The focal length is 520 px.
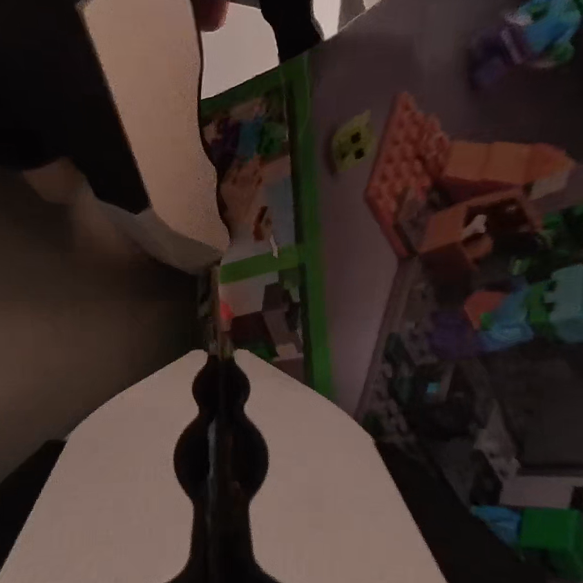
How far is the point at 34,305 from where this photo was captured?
13.4 cm

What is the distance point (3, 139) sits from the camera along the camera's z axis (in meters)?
0.105

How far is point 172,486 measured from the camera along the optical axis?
0.258ft

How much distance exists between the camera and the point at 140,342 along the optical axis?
156 mm

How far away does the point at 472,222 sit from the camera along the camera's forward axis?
12.2cm

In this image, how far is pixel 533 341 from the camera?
0.358 feet

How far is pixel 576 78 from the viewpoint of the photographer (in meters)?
0.115
